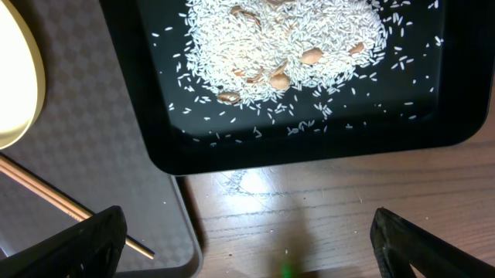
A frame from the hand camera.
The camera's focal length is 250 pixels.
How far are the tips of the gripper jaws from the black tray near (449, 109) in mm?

217 mm

